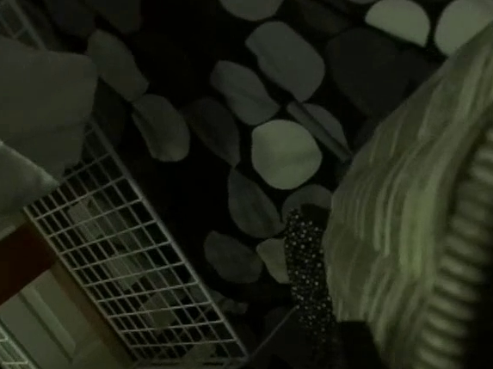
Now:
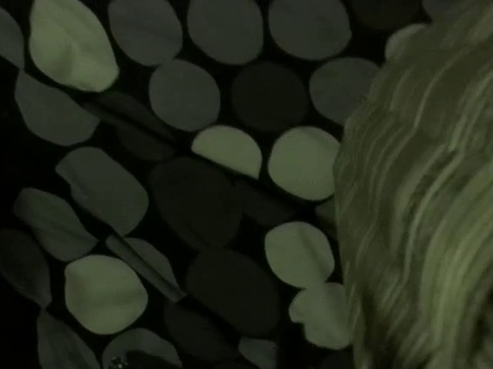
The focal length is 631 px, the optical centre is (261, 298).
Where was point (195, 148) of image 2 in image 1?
[369, 19]
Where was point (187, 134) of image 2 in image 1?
[361, 7]
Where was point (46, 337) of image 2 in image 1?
[235, 192]
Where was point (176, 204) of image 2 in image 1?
[349, 72]
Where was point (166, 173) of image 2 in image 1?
[341, 43]
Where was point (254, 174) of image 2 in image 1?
[421, 42]
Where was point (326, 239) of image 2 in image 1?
hidden
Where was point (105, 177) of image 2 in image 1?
[287, 49]
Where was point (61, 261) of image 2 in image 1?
[249, 126]
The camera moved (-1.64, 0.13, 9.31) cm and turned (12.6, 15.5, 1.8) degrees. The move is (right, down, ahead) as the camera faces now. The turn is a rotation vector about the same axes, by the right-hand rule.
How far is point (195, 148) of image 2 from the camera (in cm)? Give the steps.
In image 1: (369, 19)
Lens distortion: small
Without the rotation = (369, 19) rotated by (-12.6, -15.5, -1.8) degrees = (189, 174)
Parallax in y = 174 - 148 = 26 px
Pixels from centre = 174 - 298 = -124 px
Depth = (focal length * move down - pixels from centre * move ahead) / parallax = (631 * 0.13 - (-124) * 9.31) / 26 = (82.03 - (-1154.44)) / 26 = 1236.47 / 26 = 47.6 cm
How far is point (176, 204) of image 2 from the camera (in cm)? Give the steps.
In image 1: (349, 72)
Lens distortion: small
Without the rotation = (349, 72) rotated by (-12.6, -15.5, -1.8) degrees = (172, 220)
Parallax in y = 220 - 204 = 16 px
Pixels from centre = 220 - 298 = -78 px
Depth = (focal length * move down - pixels from centre * move ahead) / parallax = (631 * 0.13 - (-78) * 9.31) / 16 = (82.03 - (-726.18)) / 16 = 808.21 / 16 = 50.5 cm
